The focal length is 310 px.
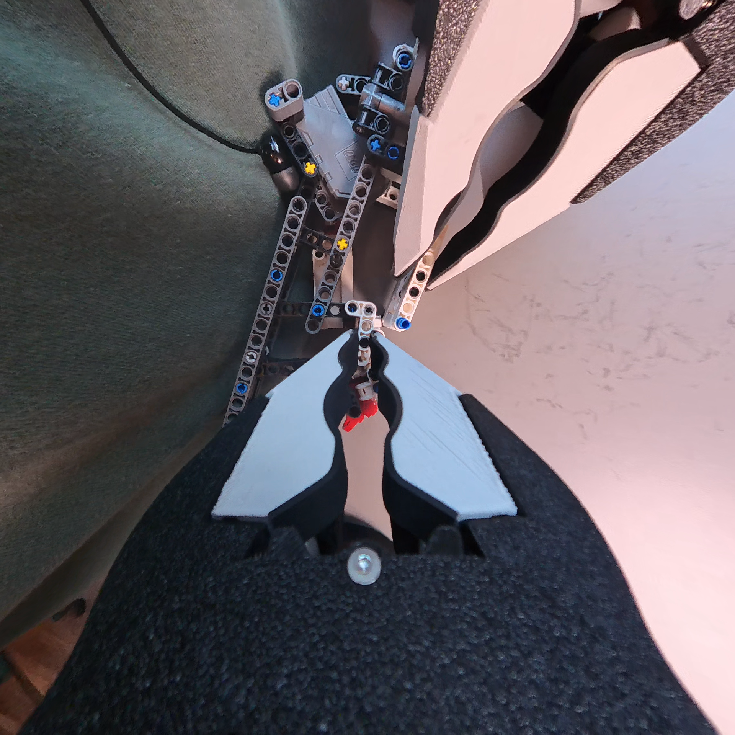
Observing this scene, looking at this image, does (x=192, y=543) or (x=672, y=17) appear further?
(x=672, y=17)

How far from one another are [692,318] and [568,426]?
8.0cm

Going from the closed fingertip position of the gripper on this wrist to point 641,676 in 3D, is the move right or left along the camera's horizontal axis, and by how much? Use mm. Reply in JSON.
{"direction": "right", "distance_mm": 39}

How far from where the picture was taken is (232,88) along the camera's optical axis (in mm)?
112

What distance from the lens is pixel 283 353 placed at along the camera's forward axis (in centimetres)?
17.8

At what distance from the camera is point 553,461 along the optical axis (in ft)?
0.588

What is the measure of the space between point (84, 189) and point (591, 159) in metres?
0.150

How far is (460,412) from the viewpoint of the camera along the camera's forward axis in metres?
0.090

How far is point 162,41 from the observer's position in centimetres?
8.9

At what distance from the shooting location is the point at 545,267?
0.173 meters

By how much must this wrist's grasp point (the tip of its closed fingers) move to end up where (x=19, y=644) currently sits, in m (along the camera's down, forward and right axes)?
(1.306, 1.285, -1.621)

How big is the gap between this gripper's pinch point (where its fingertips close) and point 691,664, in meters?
0.250

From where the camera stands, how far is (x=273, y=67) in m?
0.124

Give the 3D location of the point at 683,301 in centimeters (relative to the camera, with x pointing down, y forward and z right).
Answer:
(-3.4, 15.8, 16.2)

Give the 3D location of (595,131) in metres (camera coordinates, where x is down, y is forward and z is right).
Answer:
(-0.073, 0.096, 0.071)

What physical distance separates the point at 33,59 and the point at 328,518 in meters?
0.121

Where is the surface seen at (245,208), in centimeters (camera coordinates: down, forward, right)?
(-6.6, 12.8, -5.0)

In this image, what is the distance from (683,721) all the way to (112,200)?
0.151m

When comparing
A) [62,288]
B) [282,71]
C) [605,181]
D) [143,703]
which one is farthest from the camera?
[282,71]

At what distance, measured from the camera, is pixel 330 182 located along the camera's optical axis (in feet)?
0.467

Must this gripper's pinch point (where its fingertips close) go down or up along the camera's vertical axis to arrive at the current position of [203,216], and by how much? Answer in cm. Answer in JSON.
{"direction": "up", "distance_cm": 4.0}

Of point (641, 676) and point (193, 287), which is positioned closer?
point (641, 676)

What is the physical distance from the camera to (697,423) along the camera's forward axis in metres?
0.160

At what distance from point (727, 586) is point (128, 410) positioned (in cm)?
29.3

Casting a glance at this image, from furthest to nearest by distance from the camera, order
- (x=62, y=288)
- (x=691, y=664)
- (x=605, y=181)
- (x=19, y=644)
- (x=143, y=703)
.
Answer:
(x=19, y=644) > (x=691, y=664) > (x=605, y=181) > (x=62, y=288) > (x=143, y=703)

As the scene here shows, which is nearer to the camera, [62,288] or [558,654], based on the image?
[558,654]

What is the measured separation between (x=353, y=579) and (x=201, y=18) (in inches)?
6.26
